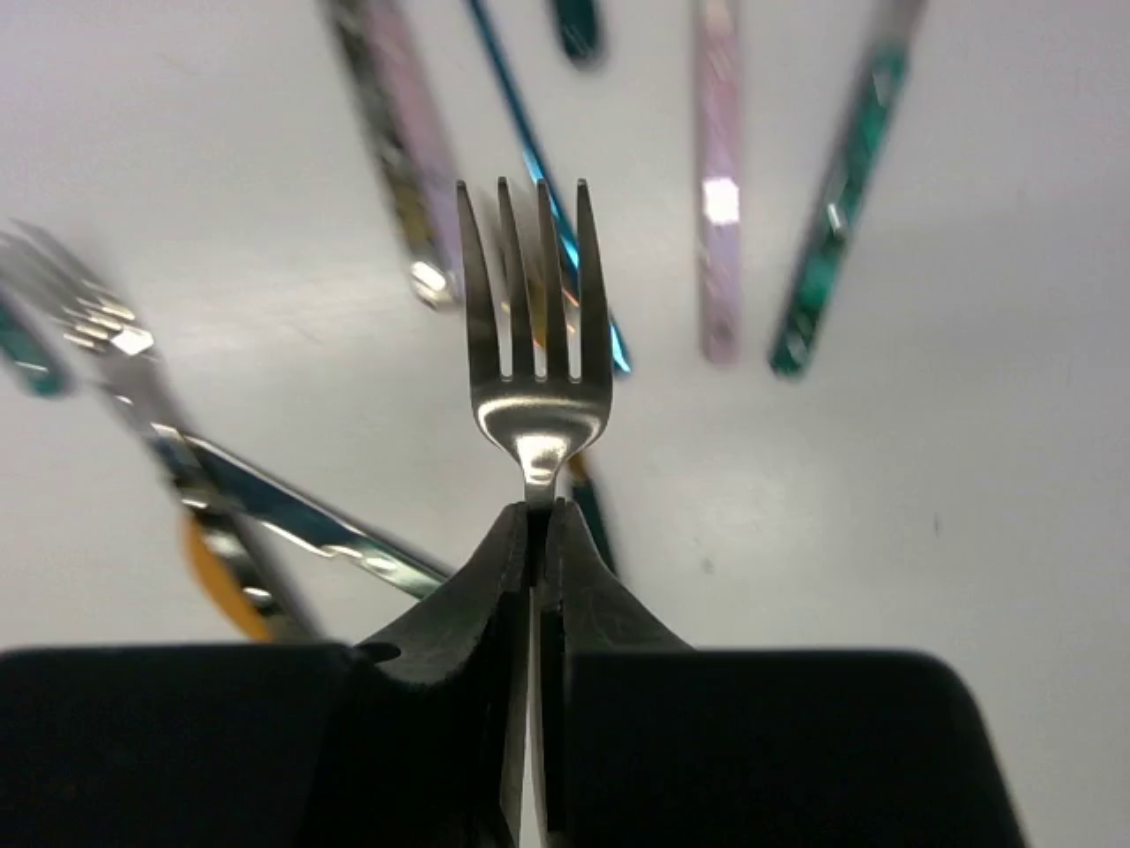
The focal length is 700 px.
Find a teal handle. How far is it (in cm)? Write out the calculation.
Location: (857, 154)
Edges: (782, 376), (894, 44)
Size in the image = sqrt((894 - 782)**2 + (376 - 44)**2) = 350 px
Actual size ~ 11.8 cm
Distance from the camera = focal length * actual size / size in the image = 700 * 11.8 / 350 = 23.6 cm
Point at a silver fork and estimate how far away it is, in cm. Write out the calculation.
Location: (48, 274)
Edges: (17, 221), (314, 625)
Size in the image = sqrt((314 - 17)**2 + (625 - 221)**2) = 501 px
Actual size ~ 19.0 cm
Distance from the camera = focal length * actual size / size in the image = 700 * 19.0 / 501 = 26.5 cm
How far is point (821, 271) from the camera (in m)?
0.25
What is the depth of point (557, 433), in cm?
14.8
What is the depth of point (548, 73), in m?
0.24
